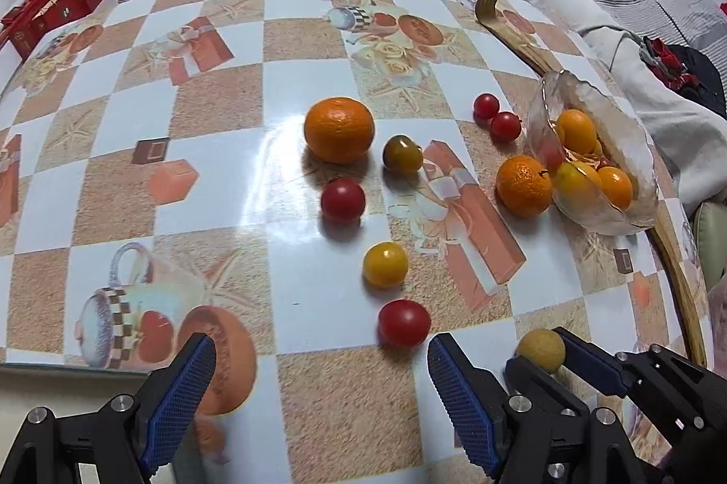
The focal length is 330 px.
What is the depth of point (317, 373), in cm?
14.3
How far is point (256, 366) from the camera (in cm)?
14.3
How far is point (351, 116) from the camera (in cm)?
15.6
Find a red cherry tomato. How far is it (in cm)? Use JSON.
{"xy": [404, 321], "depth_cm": 13.5}
